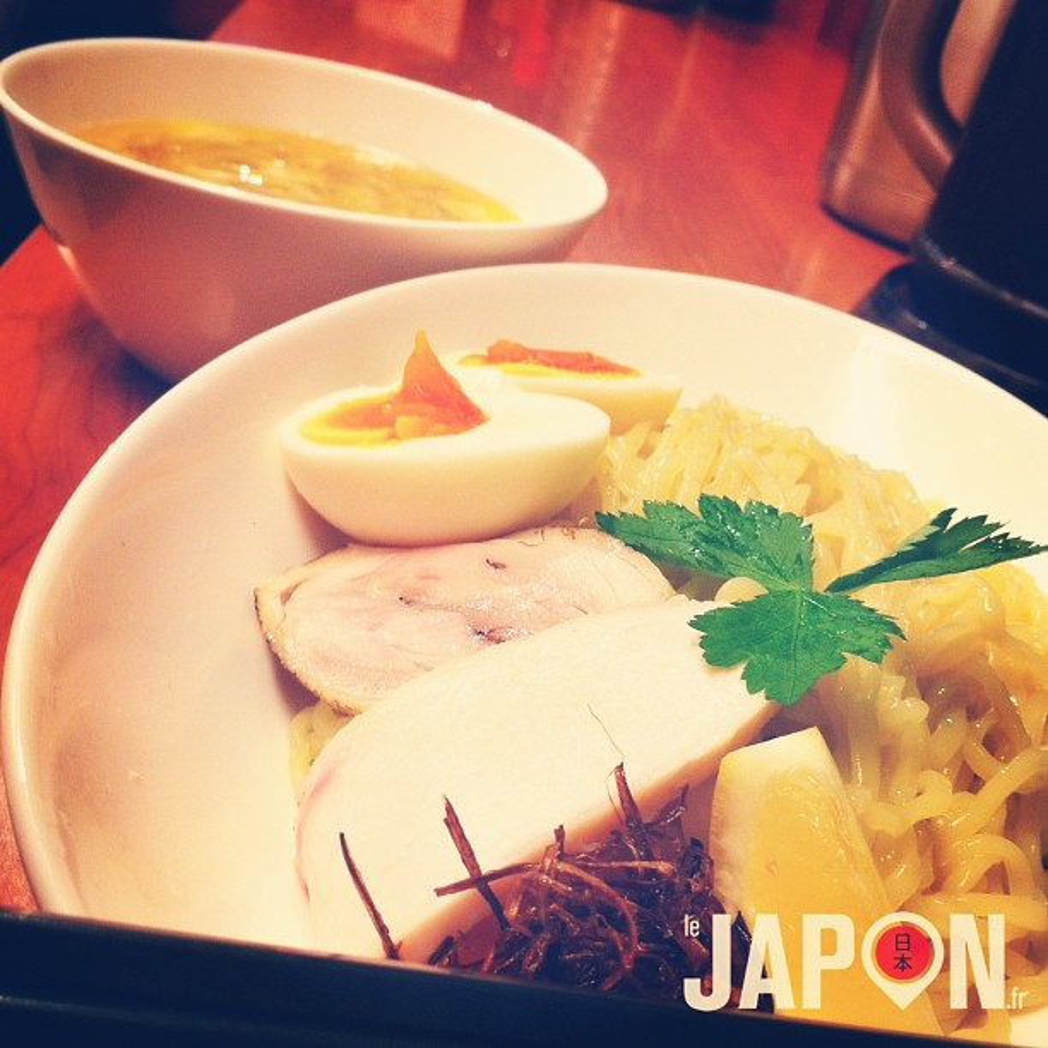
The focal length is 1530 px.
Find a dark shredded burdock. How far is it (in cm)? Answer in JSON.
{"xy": [601, 910], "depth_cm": 21.5}
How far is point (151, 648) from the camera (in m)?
0.233
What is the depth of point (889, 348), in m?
0.332
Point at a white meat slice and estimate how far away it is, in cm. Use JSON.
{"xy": [507, 764], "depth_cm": 22.7}
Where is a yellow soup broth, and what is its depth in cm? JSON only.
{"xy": [297, 166], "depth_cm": 35.0}
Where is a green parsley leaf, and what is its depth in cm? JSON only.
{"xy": [793, 639], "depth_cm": 23.9}
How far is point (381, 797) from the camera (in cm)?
22.5
